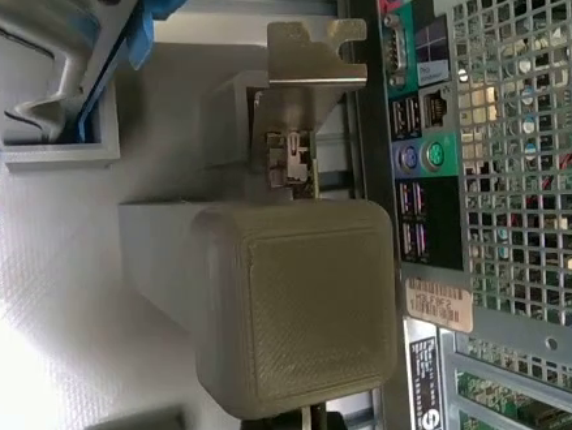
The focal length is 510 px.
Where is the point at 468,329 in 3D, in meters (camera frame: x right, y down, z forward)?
(0.072, 0.045, 0.206)

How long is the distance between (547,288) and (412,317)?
7.3 centimetres

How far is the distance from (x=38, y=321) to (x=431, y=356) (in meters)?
0.175

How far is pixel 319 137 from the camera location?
0.236m

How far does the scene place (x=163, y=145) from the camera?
19.9 cm

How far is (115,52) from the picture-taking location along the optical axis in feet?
0.246

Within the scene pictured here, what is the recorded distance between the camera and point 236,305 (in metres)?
0.062

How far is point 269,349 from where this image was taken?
64 mm

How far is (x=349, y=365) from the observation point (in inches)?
2.71

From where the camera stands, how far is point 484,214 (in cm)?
19.4

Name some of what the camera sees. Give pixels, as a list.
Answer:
- mesh grille (567, 110)

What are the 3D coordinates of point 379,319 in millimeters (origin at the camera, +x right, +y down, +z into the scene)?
(13, 14, 71)

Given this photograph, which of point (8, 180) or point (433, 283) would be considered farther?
point (433, 283)

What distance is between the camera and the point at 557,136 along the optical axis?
0.165 meters

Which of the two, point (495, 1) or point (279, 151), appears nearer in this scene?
point (279, 151)

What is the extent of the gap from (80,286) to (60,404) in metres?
0.045

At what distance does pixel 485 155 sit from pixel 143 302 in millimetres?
139

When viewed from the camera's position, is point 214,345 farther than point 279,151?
No
